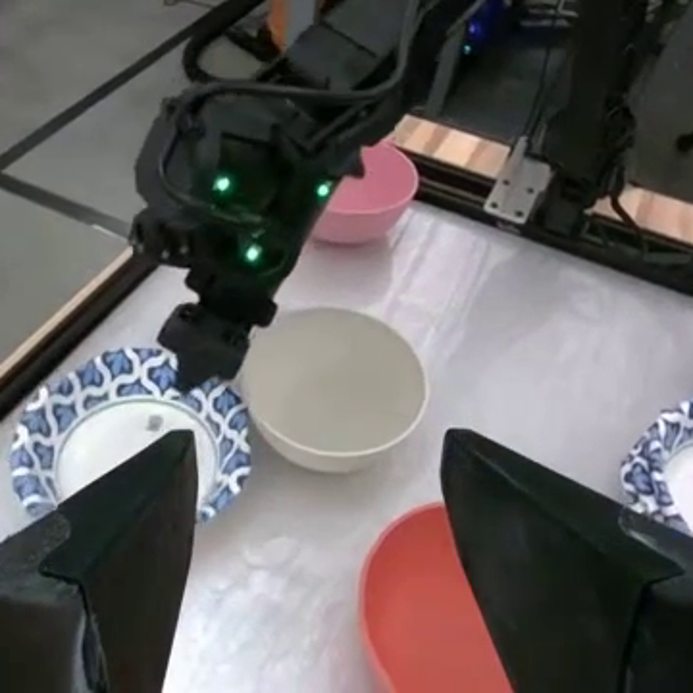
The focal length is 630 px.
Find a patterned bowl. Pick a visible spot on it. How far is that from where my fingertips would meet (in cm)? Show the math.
Where the fingertips would meet: pixel (319, 460), depth: about 11.0 cm
Patterned bowl: pixel (99, 412), depth: about 56.3 cm
Ahead = object depth - fingertip depth = 56.3 - 11.0 = 45.3 cm
Right of the fingertips: about -15.7 cm
Down from the fingertips: about 3.6 cm
Straight-line distance = sqrt(ahead^2 + right^2 + down^2) = sqrt(45.3^2 + (-15.7)^2 + 3.6^2) = 48.1 cm
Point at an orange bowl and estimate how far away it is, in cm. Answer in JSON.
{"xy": [434, 655], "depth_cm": 42.7}
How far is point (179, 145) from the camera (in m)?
0.366
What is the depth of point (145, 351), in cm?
57.8
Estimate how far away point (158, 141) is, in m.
0.375
